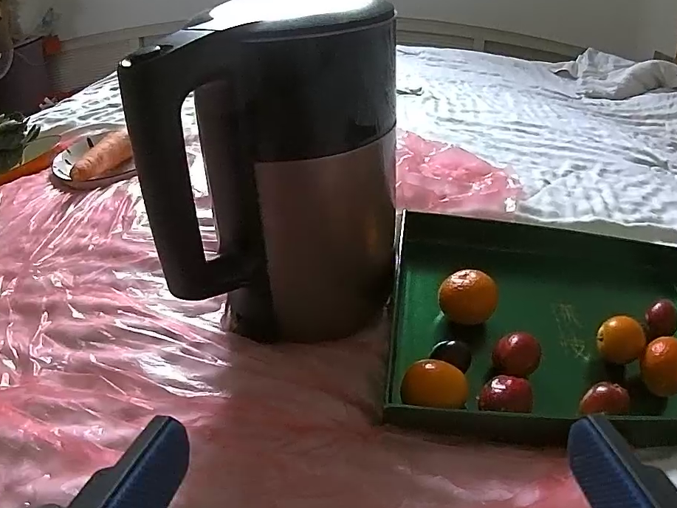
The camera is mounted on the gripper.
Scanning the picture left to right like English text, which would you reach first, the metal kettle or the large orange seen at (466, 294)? the metal kettle
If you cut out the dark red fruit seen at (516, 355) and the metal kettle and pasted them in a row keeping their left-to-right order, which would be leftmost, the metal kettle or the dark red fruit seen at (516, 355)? the metal kettle
